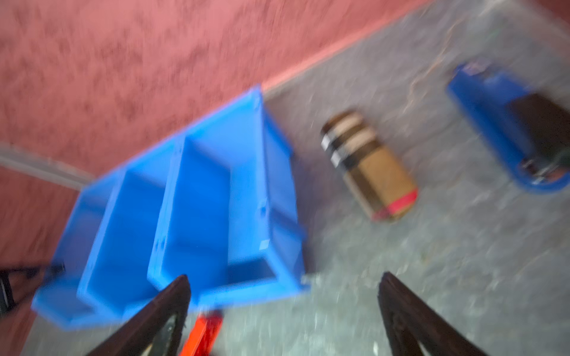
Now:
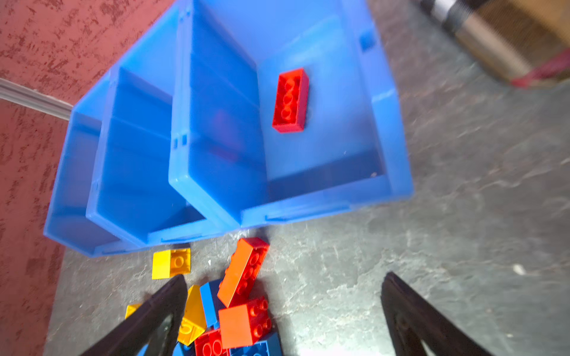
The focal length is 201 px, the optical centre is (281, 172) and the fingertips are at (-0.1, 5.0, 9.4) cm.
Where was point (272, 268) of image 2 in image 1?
[222, 344]
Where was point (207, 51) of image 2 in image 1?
[191, 173]
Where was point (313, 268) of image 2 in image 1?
[252, 345]
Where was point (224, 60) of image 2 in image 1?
[203, 174]
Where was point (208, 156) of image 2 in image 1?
[179, 252]
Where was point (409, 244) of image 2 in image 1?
[315, 327]
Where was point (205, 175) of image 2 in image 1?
[174, 266]
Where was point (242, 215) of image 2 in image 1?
[199, 298]
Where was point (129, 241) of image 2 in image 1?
[105, 315]
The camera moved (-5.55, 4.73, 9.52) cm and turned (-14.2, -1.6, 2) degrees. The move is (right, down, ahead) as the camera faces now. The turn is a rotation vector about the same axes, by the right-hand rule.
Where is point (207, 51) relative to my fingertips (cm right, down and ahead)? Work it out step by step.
Same point in image 1: (191, 173)
Lens distortion: small, but non-square pixels can throw off triangulation
Depth by eye: about 20.8 cm
Right of the camera: about -7.7 cm
Down from the camera: about -11.8 cm
Offset = (right, down, depth) - fingertips = (-7.7, -11.8, 20.8) - (-0.1, 5.0, 9.4) = (-7.6, -16.8, 11.4) cm
If I closed now, would that point be between the fingertips? no
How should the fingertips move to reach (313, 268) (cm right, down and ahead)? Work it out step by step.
Same point in image 1: (252, 345)
Lens distortion: small
With the camera's turn undone = (252, 345) rotated by (14.2, 1.6, -2) degrees = (266, 273)
Shift in x = 266 - 313 = -47 px
Pixels from centre = 266 - 281 = -15 px
Depth = (focal length * move right - pixels from centre * move ahead) / shift = (201 * (-5.55) - (-15) * 9.52) / (-47) = (-1115.55 - (-142.8)) / (-47) = -972.75 / (-47) = 20.7 cm
Right of the camera: about 3.4 cm
Down from the camera: about 9.3 cm
Offset = (right, down, depth) - fingertips = (3.4, 9.3, 20.7) - (-0.1, 5.0, 9.4) = (3.5, 4.3, 11.3) cm
If I closed now, would that point be between the fingertips? no
